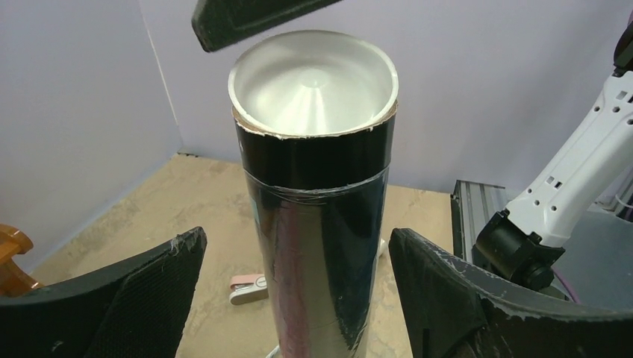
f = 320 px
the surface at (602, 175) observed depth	336 mm
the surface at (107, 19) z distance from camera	636 mm
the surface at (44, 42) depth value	535 mm
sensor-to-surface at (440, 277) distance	97 mm
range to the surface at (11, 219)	524 mm
